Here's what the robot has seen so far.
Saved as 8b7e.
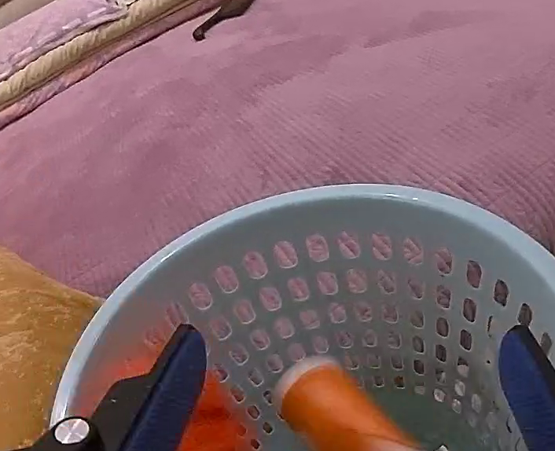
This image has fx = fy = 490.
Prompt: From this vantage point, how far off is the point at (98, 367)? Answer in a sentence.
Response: The camera is 9.7 inches from the point at (98, 367).

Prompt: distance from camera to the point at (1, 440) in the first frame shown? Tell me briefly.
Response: Depth: 8.2 inches.

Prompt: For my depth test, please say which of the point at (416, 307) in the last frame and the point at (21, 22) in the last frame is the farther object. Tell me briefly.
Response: The point at (21, 22) in the last frame, by depth.

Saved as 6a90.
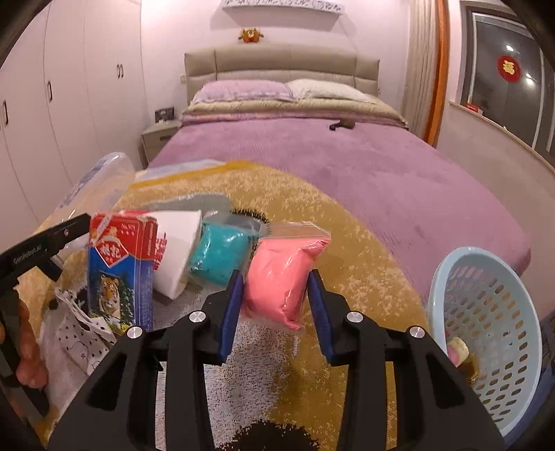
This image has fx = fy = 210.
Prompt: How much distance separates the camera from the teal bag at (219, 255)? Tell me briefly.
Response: Around 5.9 inches.

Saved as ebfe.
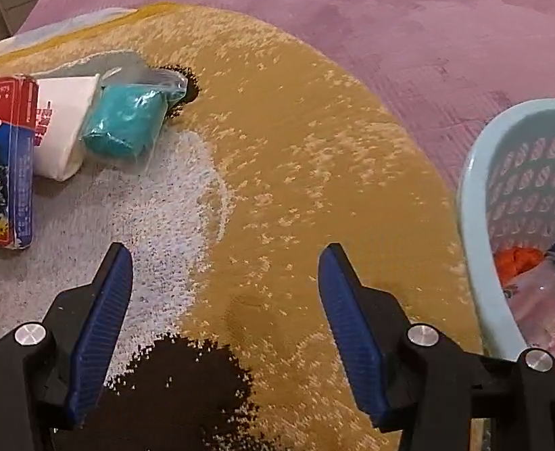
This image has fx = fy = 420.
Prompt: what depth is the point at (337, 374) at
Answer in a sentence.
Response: It's about 6.0 inches away.

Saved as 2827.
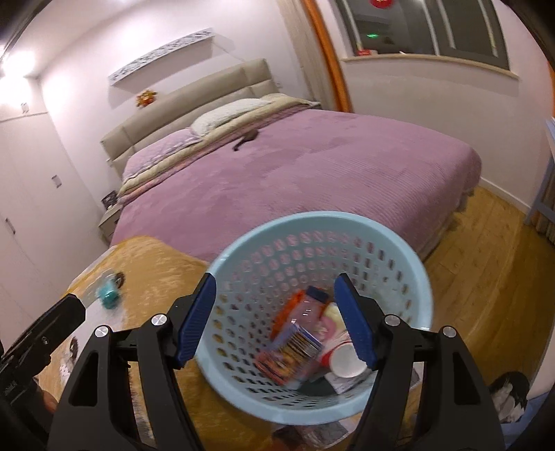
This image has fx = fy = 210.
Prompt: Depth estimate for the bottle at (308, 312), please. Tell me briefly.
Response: Around 12.3 inches.

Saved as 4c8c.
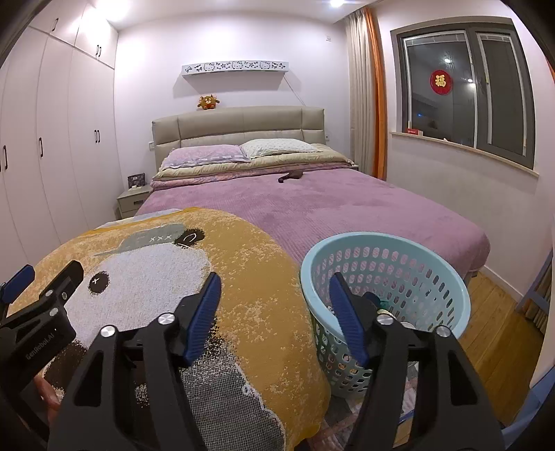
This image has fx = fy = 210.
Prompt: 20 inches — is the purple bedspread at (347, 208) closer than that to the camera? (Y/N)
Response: N

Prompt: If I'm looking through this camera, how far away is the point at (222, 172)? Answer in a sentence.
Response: The depth is 62.3 inches.

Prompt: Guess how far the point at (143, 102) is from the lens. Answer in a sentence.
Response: I'd say 67.4 inches.

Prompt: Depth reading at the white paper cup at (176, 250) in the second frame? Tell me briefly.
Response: 5.9 inches from the camera.

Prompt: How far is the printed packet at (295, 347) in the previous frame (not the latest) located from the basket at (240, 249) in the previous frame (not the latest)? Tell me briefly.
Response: 6.6 inches

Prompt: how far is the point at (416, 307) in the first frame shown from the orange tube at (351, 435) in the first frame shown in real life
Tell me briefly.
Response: Best guess: 3.8 inches.

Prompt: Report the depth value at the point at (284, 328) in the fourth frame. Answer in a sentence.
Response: That's 12.3 inches.

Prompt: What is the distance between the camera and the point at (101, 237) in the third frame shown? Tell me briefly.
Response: 7.6 inches, roughly.

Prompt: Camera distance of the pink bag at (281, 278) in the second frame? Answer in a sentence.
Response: It's roughly 4.3 inches from the lens.

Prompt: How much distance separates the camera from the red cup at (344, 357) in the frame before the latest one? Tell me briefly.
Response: 8.4 inches or so.

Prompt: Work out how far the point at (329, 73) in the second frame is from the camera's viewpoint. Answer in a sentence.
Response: That's 63.4 inches.

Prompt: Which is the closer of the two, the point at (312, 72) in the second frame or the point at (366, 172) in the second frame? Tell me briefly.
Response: The point at (366, 172) in the second frame, it seems.

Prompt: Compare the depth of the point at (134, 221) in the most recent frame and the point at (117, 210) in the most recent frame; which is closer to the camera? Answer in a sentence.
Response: It's the point at (134, 221) in the most recent frame.

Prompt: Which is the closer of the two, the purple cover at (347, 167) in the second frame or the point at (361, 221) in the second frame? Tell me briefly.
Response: Going with the point at (361, 221) in the second frame.

